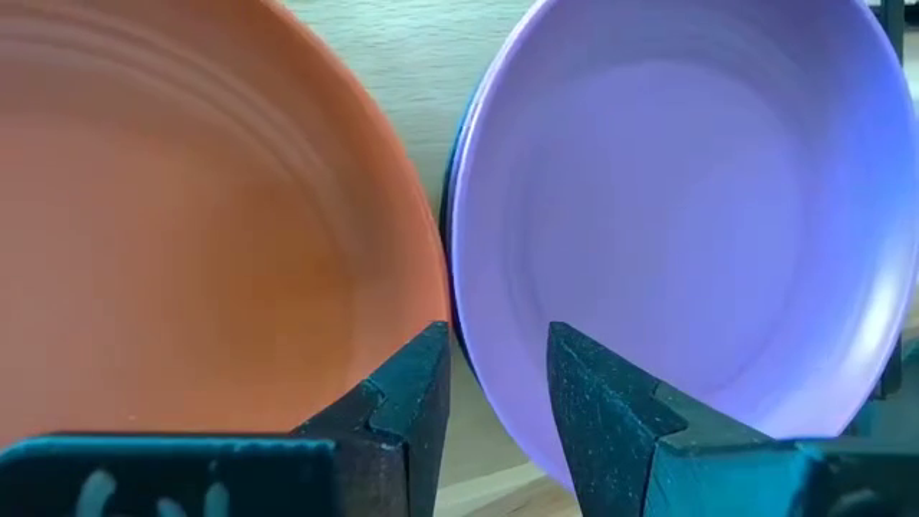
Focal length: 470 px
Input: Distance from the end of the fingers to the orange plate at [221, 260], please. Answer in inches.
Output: about 3.6 in
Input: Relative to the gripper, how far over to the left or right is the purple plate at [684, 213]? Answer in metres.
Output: right: 0.074 m
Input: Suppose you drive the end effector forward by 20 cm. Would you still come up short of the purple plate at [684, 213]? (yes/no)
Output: no
